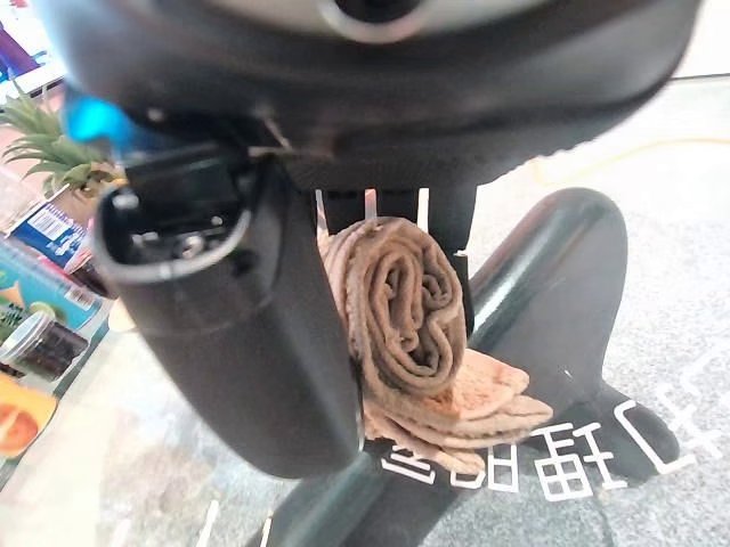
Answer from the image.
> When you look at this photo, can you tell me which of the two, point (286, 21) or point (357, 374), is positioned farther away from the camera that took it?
point (357, 374)
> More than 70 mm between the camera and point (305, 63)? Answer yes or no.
No.
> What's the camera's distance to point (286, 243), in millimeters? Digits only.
67
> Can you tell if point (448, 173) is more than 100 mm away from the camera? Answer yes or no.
No.
